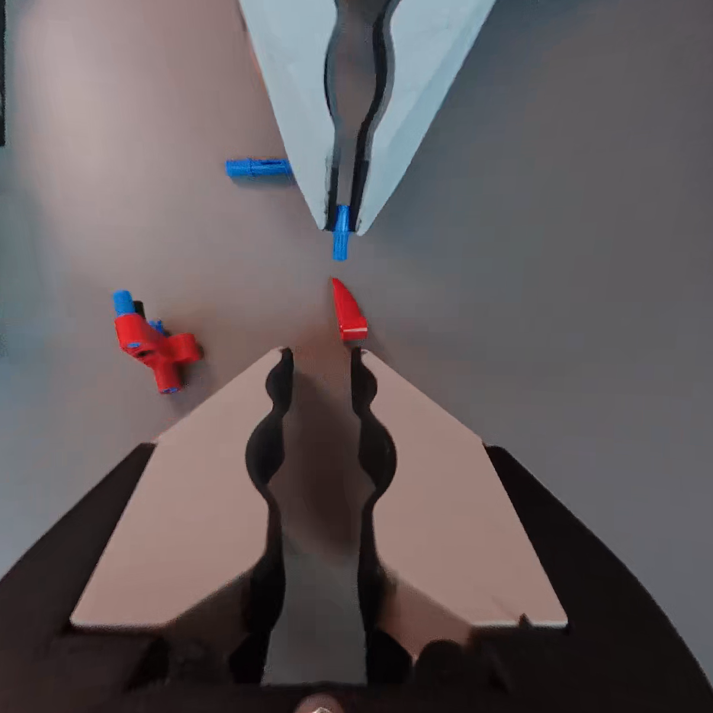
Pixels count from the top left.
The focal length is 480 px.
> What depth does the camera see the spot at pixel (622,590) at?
2.7 inches
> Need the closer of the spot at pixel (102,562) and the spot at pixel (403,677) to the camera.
The spot at pixel (102,562)
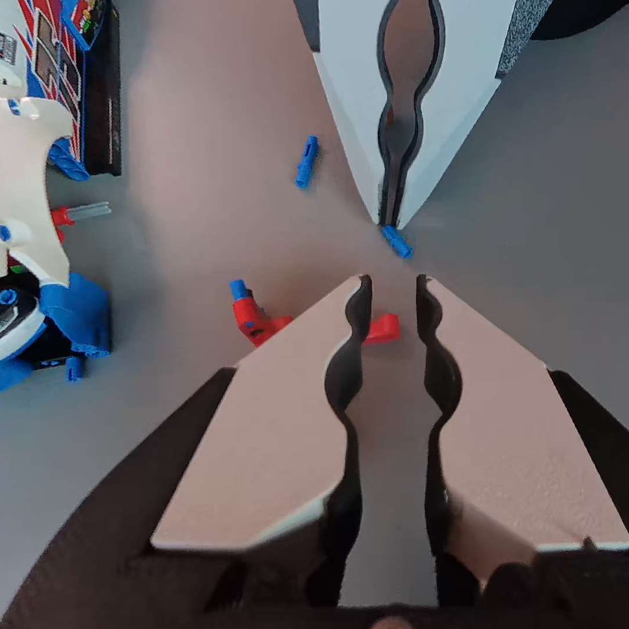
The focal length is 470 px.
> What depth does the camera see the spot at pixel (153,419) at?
7.0 inches
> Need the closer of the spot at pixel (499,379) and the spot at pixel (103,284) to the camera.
The spot at pixel (499,379)
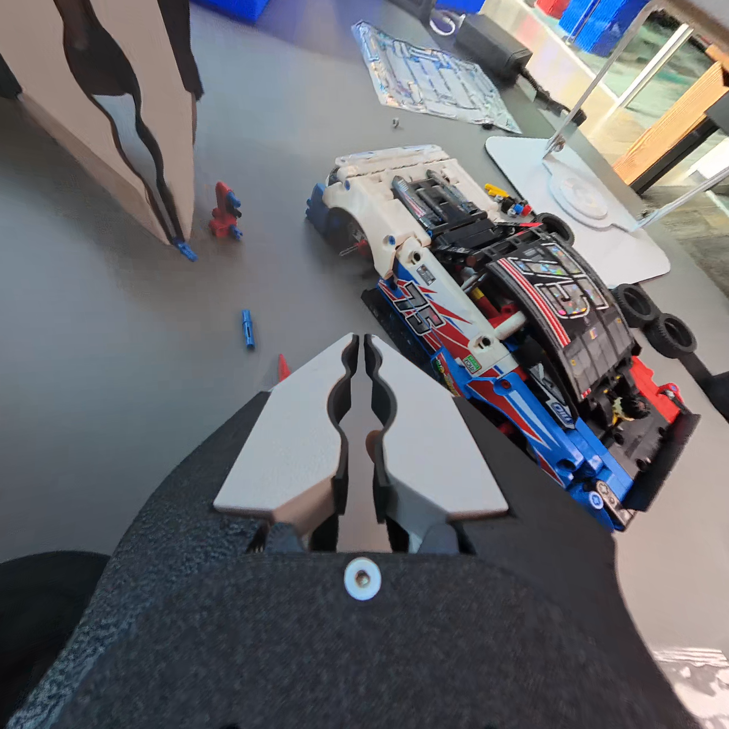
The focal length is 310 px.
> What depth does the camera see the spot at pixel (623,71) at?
131.9 inches
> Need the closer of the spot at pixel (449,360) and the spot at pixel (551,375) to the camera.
The spot at pixel (551,375)
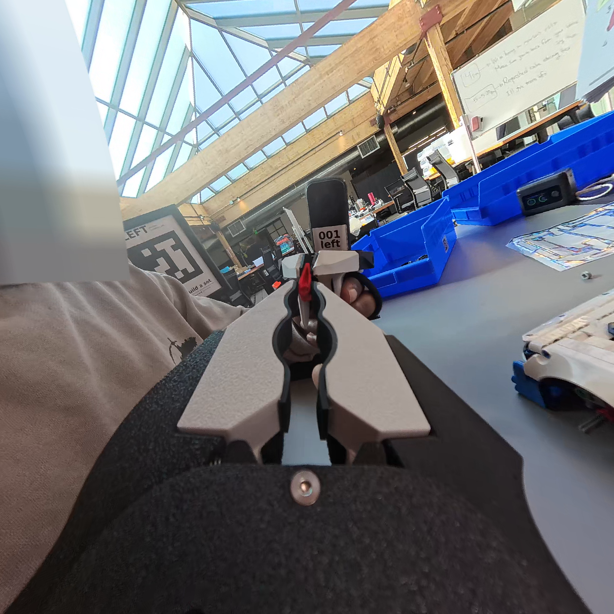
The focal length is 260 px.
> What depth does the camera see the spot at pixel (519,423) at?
6.8 inches
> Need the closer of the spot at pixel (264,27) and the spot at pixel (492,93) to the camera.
The spot at pixel (492,93)
